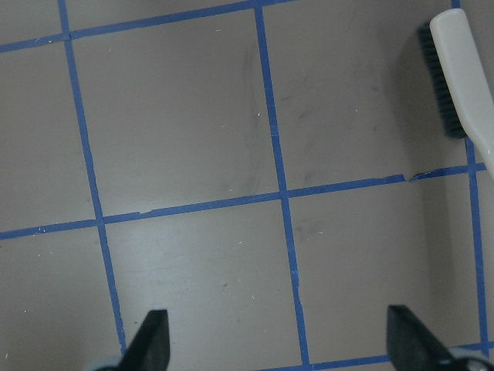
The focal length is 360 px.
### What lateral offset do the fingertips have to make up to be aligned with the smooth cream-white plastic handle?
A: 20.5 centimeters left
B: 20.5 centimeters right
B

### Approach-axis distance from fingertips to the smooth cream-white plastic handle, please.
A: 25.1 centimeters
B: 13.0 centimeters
A

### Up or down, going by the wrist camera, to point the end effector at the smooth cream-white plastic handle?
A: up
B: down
A

